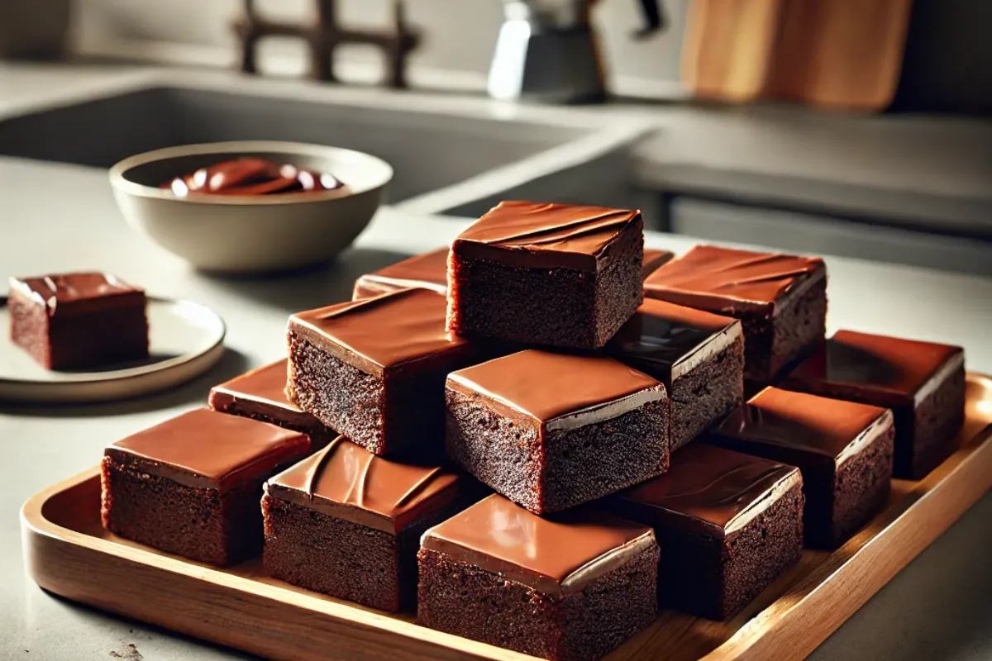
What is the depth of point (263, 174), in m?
1.243
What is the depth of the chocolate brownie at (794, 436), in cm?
99.6
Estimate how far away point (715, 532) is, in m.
0.954
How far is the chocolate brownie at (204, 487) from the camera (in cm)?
97.2
